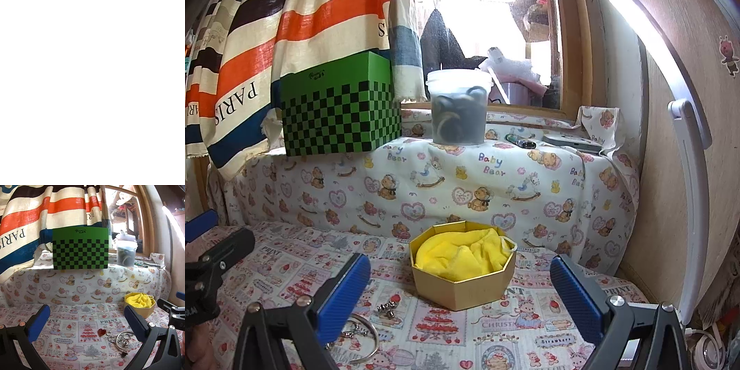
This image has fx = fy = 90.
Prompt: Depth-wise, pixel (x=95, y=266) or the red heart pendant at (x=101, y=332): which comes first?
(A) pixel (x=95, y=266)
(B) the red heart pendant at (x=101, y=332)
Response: (B)

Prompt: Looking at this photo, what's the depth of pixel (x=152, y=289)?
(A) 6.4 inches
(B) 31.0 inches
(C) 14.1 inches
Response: (C)

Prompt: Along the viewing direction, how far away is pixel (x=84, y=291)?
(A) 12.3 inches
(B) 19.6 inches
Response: (A)

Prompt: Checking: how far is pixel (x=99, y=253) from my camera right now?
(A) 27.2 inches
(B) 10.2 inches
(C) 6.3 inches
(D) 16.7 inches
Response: (B)

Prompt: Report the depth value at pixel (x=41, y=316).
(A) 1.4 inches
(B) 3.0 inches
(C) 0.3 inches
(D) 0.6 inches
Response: (B)

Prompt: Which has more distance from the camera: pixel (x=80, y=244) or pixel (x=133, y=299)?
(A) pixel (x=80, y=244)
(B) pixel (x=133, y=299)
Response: (B)

